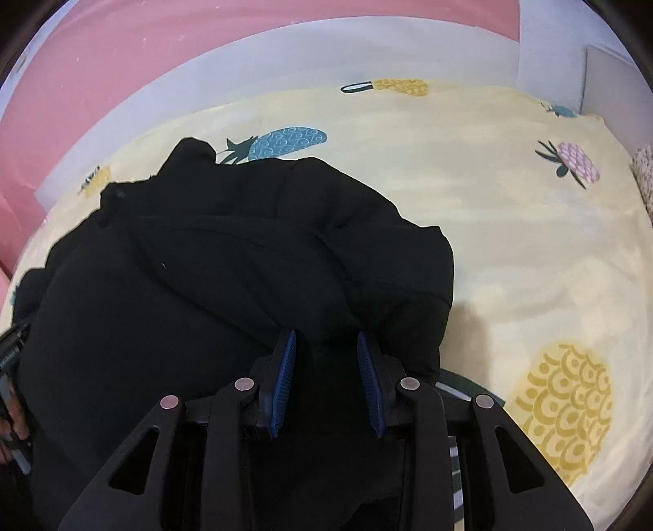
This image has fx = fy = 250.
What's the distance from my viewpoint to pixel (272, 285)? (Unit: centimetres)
12 centimetres.
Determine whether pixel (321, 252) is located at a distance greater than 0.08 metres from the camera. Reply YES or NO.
YES.
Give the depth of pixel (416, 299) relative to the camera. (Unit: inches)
5 inches.
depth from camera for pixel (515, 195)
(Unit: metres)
0.20 metres.
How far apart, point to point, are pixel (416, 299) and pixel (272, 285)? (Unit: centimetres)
7 centimetres.
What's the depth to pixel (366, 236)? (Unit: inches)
5 inches.
